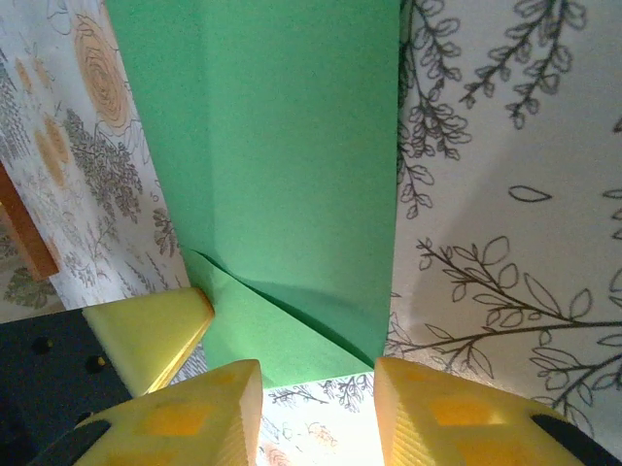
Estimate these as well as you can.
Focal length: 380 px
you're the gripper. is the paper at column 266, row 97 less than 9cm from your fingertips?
yes
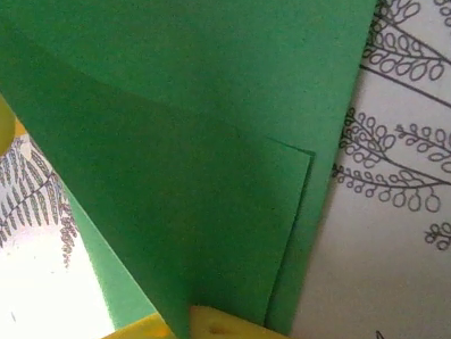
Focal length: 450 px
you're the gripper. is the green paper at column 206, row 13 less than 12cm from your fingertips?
yes
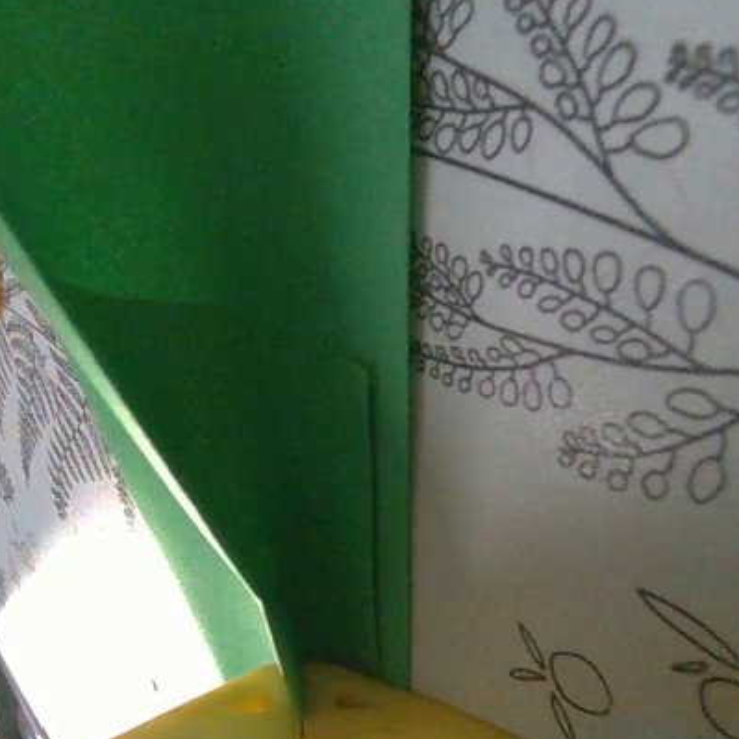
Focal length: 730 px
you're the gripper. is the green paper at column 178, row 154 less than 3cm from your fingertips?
no
